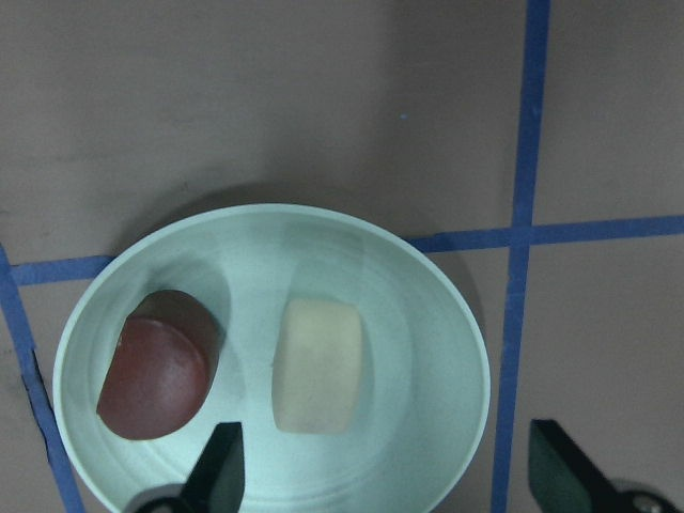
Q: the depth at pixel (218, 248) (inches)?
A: 8.5 inches
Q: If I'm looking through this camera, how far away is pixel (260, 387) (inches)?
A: 9.7 inches
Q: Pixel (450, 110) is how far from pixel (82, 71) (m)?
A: 0.150 meters
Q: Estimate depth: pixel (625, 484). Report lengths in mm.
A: 296 millimeters
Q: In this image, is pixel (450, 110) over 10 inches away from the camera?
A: no
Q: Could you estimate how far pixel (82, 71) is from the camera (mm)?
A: 195 millimeters
